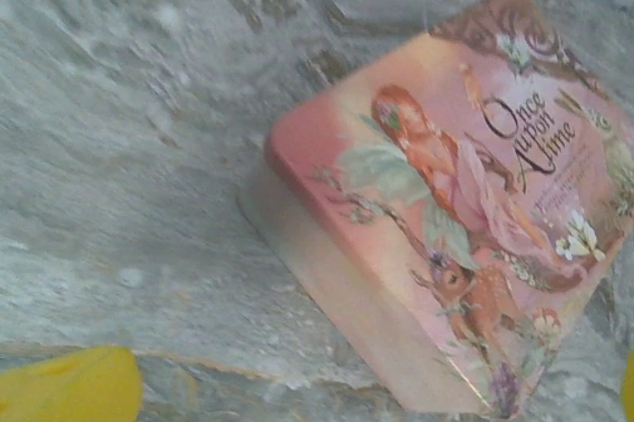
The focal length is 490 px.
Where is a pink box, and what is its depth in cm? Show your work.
Position in the image: (451, 199)
Edge pixels: (358, 72), (570, 327)
Span in pixels = √((570 − 358)² + (327 − 72)²) = 332 px
Real span ≈ 17.6 cm
Depth = focal length × real span ÷ span in pixels = 490 × 17.6 ÷ 332 = 26.0 cm
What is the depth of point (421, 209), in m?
0.245
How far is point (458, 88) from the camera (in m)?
0.291
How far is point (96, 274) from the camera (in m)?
0.248
